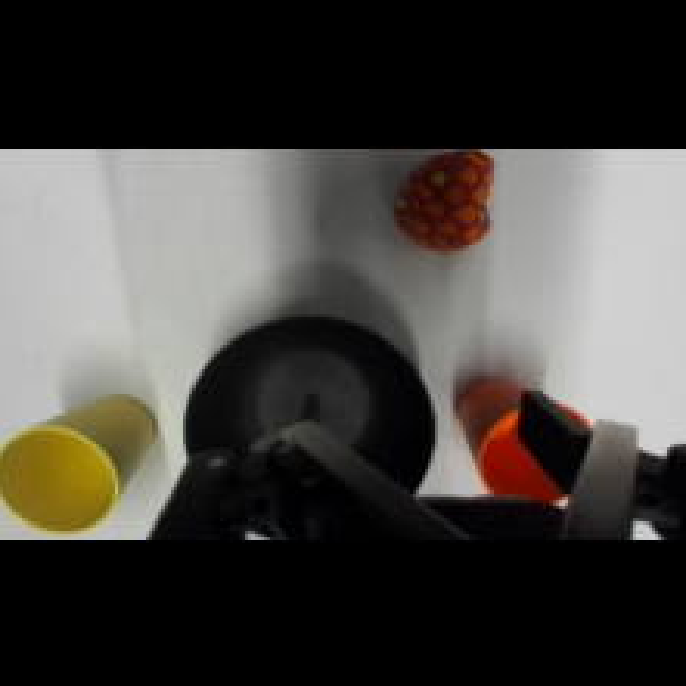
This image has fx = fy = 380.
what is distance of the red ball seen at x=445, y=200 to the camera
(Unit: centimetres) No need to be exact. 24 cm.
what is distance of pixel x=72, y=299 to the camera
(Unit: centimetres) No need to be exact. 30 cm.
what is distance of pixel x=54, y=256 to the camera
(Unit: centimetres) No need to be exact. 29 cm.
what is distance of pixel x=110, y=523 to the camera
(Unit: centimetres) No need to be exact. 34 cm.
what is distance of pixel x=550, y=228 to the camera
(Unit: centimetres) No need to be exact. 29 cm.
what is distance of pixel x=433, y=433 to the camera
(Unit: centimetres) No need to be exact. 26 cm.
